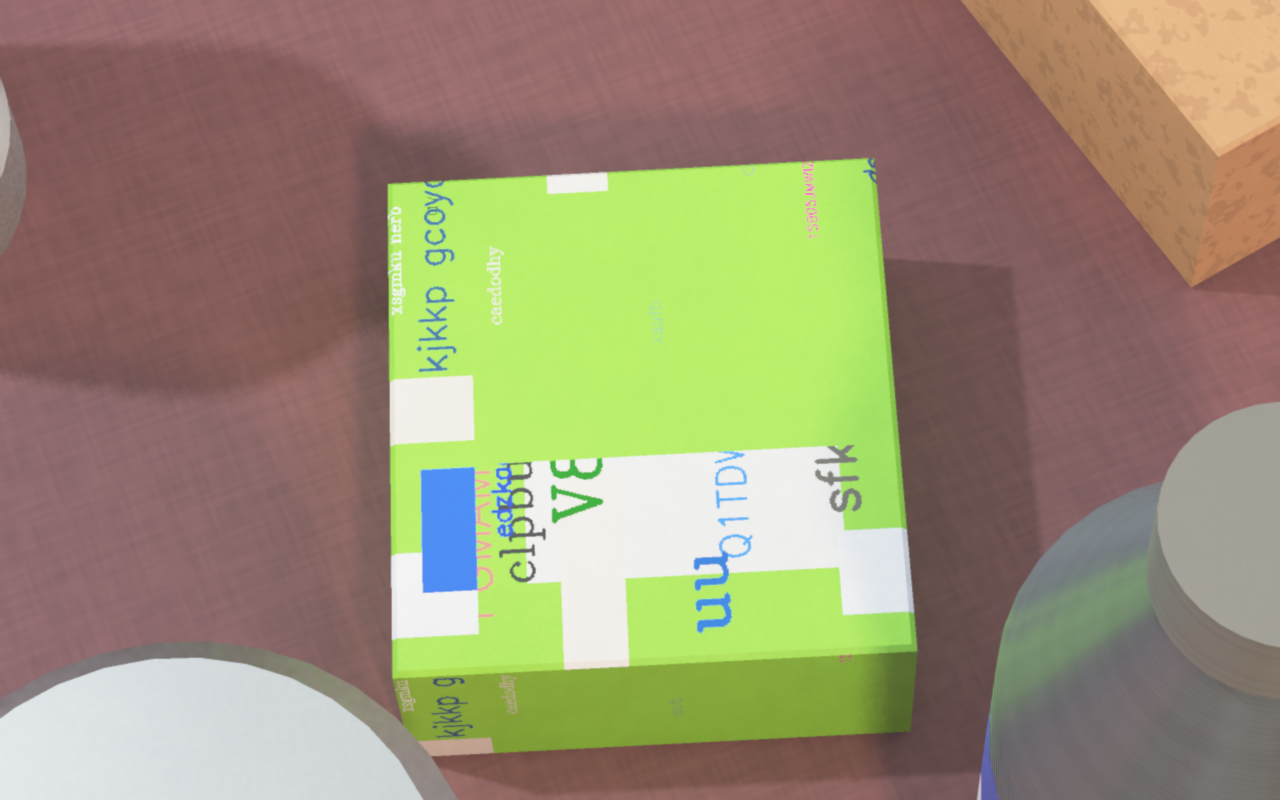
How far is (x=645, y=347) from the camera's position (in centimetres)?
53.2

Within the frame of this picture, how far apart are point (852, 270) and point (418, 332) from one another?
0.07 m

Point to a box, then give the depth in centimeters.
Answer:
[645,460], 52.2 centimeters

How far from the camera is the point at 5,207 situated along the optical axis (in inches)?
22.61

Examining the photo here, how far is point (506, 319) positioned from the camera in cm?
53.5

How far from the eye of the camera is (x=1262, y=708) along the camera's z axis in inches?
15.39

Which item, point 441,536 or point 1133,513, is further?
point 441,536

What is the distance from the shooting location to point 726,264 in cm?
53.8

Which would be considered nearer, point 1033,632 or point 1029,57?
point 1033,632

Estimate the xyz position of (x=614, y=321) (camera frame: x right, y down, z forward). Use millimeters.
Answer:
(-4, -12, 534)

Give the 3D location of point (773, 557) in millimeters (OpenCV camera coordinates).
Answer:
(19, 23, 514)

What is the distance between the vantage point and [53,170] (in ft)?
1.93

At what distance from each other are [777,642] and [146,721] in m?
0.12

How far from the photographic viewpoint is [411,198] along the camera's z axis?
1.790 ft

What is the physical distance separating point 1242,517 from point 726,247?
16.9 cm

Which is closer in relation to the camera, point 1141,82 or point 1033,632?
point 1033,632

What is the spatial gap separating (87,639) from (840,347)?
125 millimetres

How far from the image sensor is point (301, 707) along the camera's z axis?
41.9 centimetres
